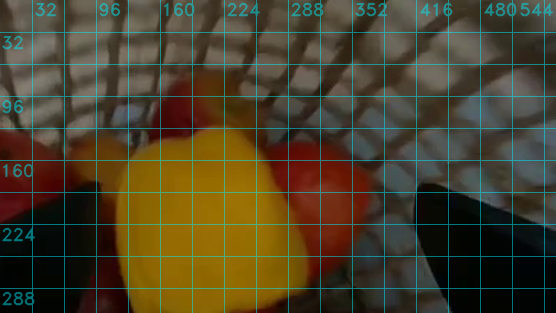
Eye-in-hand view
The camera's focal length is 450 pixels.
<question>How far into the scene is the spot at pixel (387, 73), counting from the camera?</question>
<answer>0.201 m.</answer>
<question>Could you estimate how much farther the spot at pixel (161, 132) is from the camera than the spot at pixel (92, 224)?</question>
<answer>0.125 m.</answer>
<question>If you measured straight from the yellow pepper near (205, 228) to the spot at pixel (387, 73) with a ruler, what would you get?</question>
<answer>0.107 m.</answer>
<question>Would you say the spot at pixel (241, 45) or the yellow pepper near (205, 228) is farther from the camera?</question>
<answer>The spot at pixel (241, 45).</answer>
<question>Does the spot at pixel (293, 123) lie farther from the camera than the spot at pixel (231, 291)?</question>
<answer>Yes.</answer>
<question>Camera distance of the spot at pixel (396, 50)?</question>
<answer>0.186 m.</answer>
